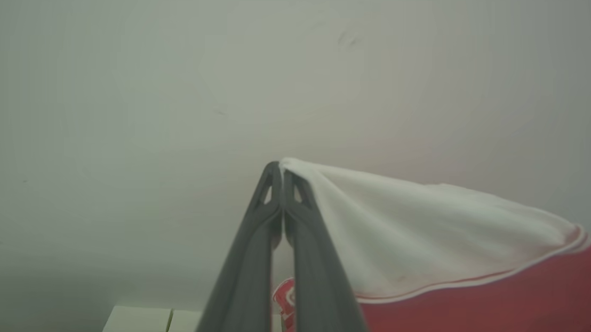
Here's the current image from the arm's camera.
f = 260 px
Which is closer to the camera if you compare the point at x=119, y=256 and the point at x=482, y=8? the point at x=482, y=8
checking depth order, the point at x=541, y=19 or the point at x=191, y=16 nearer the camera? the point at x=191, y=16
Give the 3D distance separating the point at x=119, y=256 and the point at x=482, y=8. A rough figure will do. 24 inches
how far is the point at x=98, y=235 from the point at x=155, y=24 in real life
A rough figure will do. 12 inches
What's the distance between the point at x=541, y=19 and the point at x=292, y=134? A rough figure will do. 14 inches
What is the depth value of the point at x=98, y=235? A rough figure will do. 15 inches
i need the depth for the point at x=155, y=24
A rough figure will do. 9 inches
How far does the point at x=292, y=134 lie from the point of view of this shot? A rough figure will do. 12 inches
